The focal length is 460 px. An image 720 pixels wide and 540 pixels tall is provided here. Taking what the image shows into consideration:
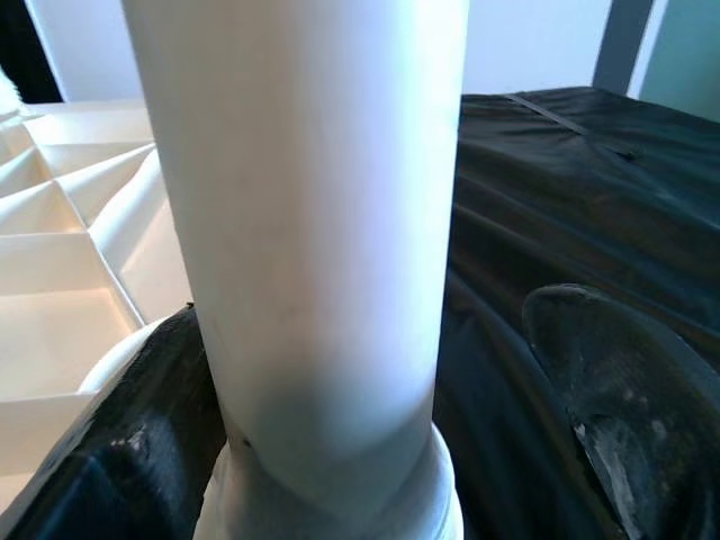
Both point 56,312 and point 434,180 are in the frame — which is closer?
point 434,180

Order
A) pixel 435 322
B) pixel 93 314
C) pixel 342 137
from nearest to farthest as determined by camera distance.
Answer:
pixel 342 137
pixel 435 322
pixel 93 314

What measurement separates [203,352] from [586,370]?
2.48 inches

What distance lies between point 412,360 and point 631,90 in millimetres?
751

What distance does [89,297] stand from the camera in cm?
23.4

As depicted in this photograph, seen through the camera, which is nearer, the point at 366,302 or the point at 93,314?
the point at 366,302

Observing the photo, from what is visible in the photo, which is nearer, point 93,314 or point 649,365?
point 649,365

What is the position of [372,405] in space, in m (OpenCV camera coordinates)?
(0.002, 0.019, 0.061)

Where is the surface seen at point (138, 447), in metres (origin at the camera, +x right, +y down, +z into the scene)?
(-0.028, 0.023, 0.057)

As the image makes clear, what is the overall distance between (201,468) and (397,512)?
32mm

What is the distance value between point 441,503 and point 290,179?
0.066m

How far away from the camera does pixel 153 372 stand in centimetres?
6.4

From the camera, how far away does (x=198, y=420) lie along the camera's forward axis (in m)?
0.066

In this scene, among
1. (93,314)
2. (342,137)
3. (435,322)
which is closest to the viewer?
(342,137)

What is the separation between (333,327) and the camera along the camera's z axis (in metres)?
0.055

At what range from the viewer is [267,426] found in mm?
63

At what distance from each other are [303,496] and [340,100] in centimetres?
5.7

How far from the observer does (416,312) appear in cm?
6.1

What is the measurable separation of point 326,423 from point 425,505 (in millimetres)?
31

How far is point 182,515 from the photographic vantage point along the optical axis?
0.213ft

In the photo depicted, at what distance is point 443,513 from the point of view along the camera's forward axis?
82mm

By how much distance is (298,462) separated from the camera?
0.065 metres

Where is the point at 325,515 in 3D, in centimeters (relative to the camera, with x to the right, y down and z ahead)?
(-0.5, 3.9, 7.0)
